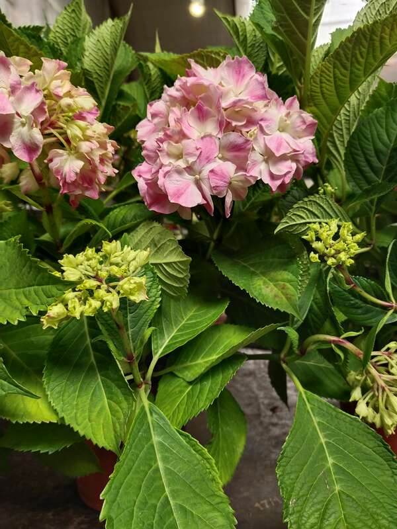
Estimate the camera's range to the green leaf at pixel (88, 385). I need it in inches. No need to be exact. Roughly 21 in
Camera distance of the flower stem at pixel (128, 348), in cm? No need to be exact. Roughly 52 cm
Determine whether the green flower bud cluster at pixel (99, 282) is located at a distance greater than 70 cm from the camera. No
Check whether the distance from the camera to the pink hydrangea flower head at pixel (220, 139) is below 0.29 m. No
